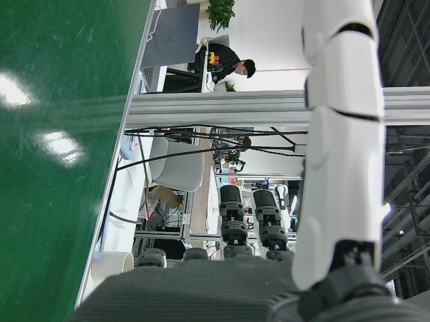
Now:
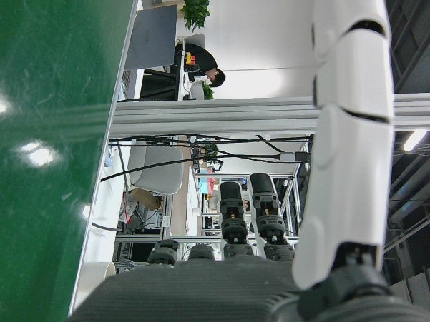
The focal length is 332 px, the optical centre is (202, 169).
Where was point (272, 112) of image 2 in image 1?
[287, 104]
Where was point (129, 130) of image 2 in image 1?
[147, 120]
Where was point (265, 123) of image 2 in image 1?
[280, 115]
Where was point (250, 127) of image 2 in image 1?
[265, 119]
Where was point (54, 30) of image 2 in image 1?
[74, 16]
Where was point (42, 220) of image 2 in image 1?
[59, 192]
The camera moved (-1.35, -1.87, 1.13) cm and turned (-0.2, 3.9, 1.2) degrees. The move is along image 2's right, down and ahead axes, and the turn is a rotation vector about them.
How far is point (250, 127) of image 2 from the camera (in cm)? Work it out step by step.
Same point in image 1: (265, 119)
Lens distortion: small
Corrected for the turn = (265, 119) rotated by (0.2, -3.9, -1.2) degrees = (241, 117)
Shift in y = 117 − 127 = -10 px
Pixels from centre = 117 − 169 = -52 px
Depth = (focal length × move down − pixels from centre × move ahead) / shift = (332 × (-1.87) − (-52) × 1.13) / (-10) = (-620.84 − (-58.76)) / (-10) = -562.08 / (-10) = 56.2 cm
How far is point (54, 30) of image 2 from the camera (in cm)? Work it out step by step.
Same point in image 1: (74, 16)
Lens distortion: small
Corrected for the turn = (74, 16) rotated by (0.2, -3.9, -1.2) degrees = (44, 13)
Shift in y = 13 − 30 = -17 px
Pixels from centre = 13 − 169 = -156 px
Depth = (focal length × move down − pixels from centre × move ahead) / shift = (332 × (-1.87) − (-156) × 1.13) / (-17) = (-620.84 − (-176.28)) / (-17) = -444.56 / (-17) = 26.2 cm
